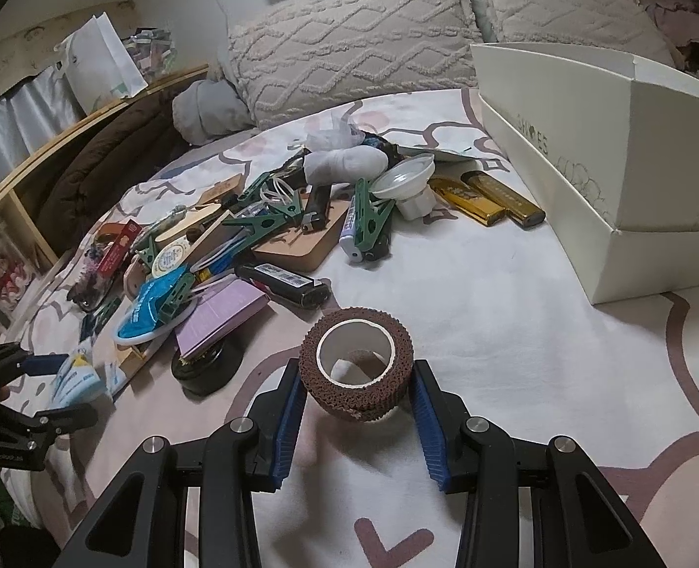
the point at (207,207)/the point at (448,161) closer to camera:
The point at (448,161)
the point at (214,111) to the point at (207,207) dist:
658 millimetres
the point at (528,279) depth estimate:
147 millimetres
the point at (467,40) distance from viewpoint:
528 millimetres
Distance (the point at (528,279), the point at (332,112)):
403 millimetres
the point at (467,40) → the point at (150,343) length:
851 millimetres
